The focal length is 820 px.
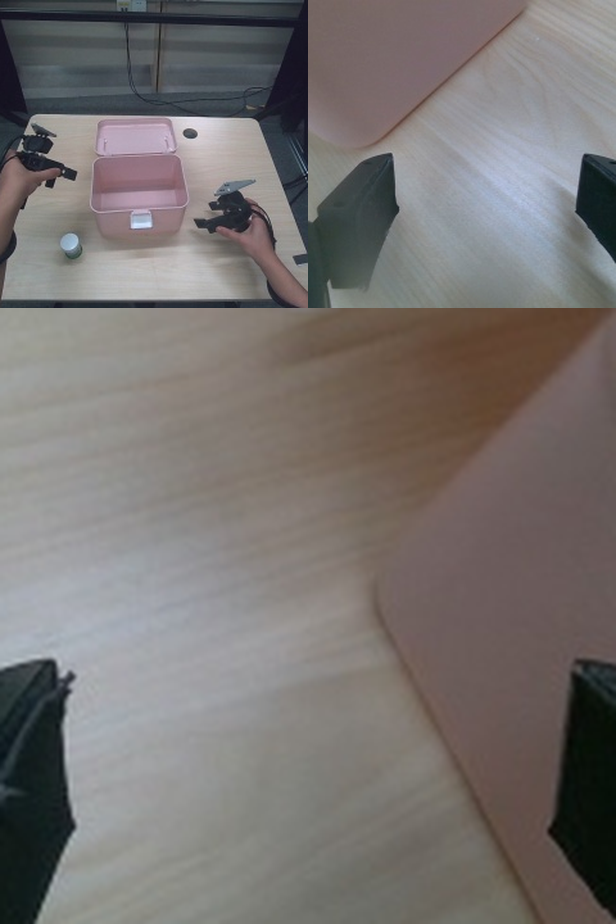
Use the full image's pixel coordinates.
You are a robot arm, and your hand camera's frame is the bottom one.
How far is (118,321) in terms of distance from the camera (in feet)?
0.80

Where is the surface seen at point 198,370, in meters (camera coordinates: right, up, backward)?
(-0.033, 0.073, -0.248)

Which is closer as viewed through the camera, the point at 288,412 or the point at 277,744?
the point at 277,744

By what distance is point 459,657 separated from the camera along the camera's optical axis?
206 millimetres

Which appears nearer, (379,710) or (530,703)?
(530,703)

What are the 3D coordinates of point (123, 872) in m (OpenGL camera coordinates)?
(-0.048, -0.066, -0.205)

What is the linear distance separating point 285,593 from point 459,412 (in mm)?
86

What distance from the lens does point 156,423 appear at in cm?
24.0

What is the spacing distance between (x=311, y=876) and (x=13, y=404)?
0.15 m

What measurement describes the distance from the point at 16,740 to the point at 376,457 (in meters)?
0.19

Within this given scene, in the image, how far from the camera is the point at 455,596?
19.6 centimetres

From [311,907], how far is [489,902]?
0.169 ft

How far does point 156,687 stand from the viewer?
0.721ft

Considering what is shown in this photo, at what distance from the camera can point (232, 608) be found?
0.761 ft

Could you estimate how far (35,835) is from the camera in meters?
0.08

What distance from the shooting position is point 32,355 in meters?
0.23

